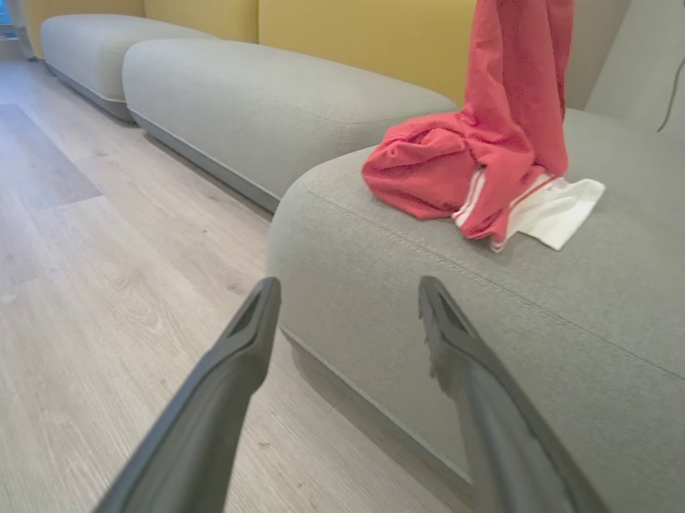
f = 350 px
> Tell me the distance from the viewpoint to the grey-green seat at 545,320. (in millimeters) A rough figure will do.
287
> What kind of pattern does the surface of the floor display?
A wood-grain pattern
> Distance of point 0,269 from the lens? (in millimeters) A rough figure will do.
732
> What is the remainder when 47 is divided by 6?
Five
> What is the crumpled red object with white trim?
It is a piece of fabric that appears to be a garment.
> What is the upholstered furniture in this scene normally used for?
Sitting
> How distant is point 175,121 from the grey-green seat at 545,320? (in millimeters) A rough figure will do.
1197
